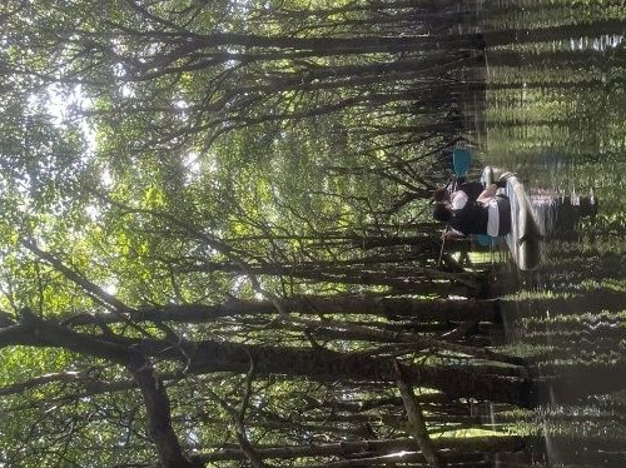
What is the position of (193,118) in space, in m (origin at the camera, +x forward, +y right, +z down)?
(12.08, -1.84, -1.79)

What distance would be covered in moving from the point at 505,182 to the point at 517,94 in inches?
33.5

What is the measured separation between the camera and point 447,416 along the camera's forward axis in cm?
1129

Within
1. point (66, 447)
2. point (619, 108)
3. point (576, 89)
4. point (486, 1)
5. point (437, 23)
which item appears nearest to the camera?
point (619, 108)

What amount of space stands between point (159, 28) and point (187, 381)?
16.5ft

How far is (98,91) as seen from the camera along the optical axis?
11.0 metres

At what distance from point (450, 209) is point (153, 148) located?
5.91 m

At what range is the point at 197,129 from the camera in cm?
1148

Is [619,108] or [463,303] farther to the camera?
[463,303]

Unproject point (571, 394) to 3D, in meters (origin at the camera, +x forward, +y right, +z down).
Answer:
(5.76, 1.94, 1.20)

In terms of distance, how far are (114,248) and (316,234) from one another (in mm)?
3101

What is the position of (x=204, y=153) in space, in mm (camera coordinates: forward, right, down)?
(12400, -1710, -1285)

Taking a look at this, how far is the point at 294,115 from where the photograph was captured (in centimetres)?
1191

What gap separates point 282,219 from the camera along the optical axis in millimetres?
15261

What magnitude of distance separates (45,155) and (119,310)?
317cm

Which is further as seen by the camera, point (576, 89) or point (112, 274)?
point (112, 274)

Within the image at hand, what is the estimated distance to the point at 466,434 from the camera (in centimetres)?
1206

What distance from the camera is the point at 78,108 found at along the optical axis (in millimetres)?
10880

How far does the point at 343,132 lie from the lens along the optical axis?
1606 cm

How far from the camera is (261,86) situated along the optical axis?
11734 millimetres

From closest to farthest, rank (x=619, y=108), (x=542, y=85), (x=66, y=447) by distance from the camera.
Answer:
(x=619, y=108) < (x=542, y=85) < (x=66, y=447)

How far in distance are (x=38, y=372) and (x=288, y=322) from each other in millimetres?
3223

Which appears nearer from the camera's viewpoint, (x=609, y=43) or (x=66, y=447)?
(x=609, y=43)
